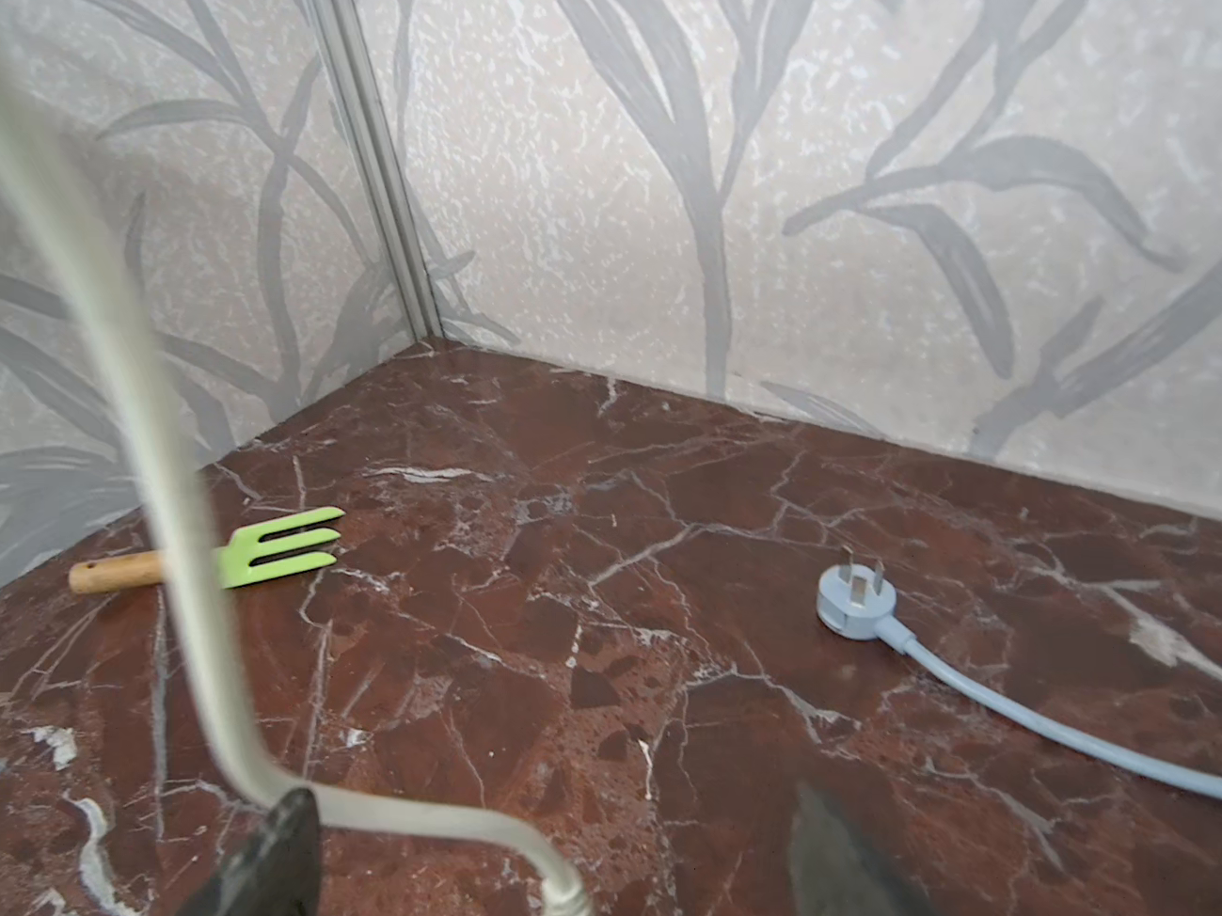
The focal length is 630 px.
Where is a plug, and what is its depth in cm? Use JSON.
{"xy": [856, 599], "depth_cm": 32.2}
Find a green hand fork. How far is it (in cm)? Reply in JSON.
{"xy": [247, 556], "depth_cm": 47.5}
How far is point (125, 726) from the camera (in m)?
0.374
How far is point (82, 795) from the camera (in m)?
0.341
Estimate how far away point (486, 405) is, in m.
0.602
